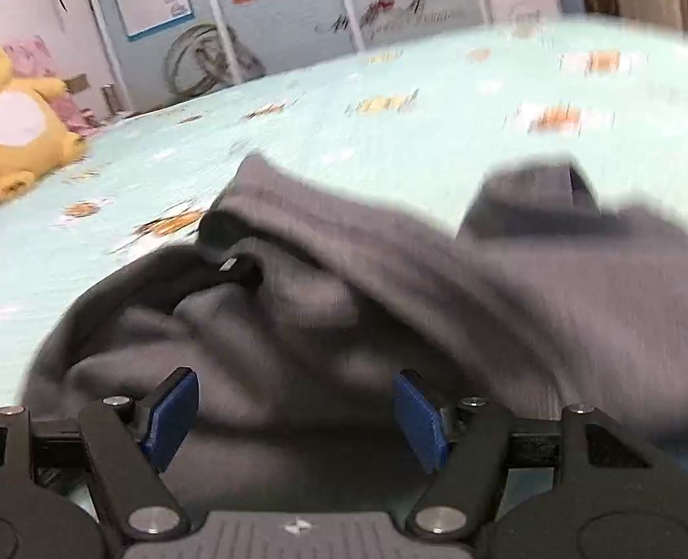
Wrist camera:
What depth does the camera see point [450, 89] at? The camera is 83.9 centimeters from point [450, 89].
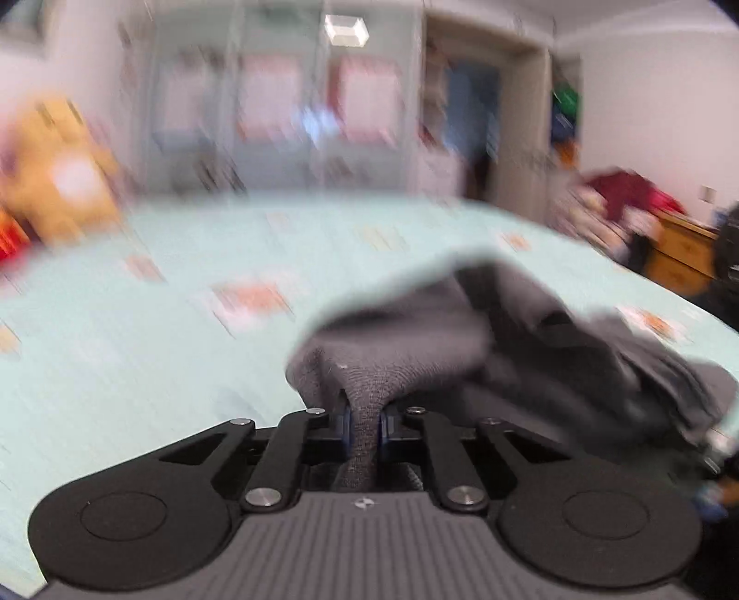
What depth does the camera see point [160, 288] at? The camera is 51.3 centimeters from point [160, 288].
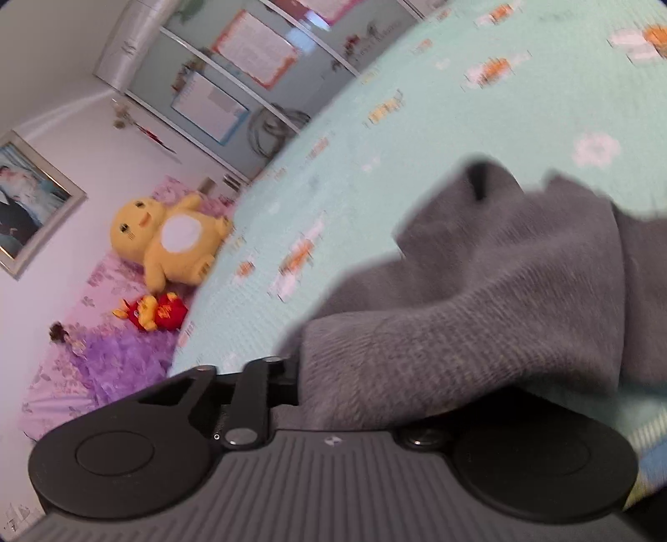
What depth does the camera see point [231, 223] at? The camera is 149.4 centimeters from point [231, 223].
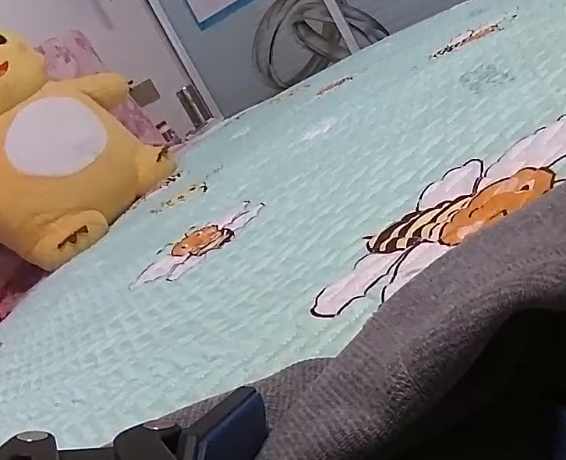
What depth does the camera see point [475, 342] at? The camera is 11.2 centimeters from point [475, 342].
